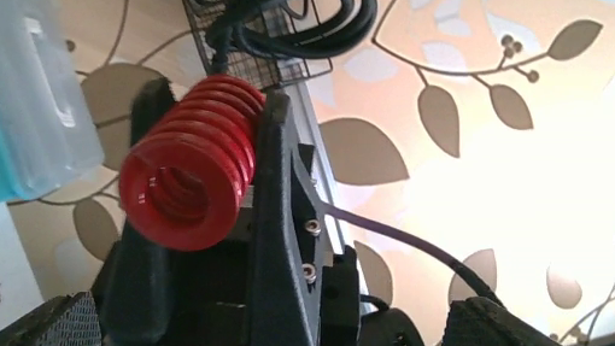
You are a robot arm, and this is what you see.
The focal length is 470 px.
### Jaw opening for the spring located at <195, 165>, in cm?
About 2.7 cm, judging by the image.

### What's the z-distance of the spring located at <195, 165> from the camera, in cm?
The camera is 10.2 cm from the spring located at <195, 165>.

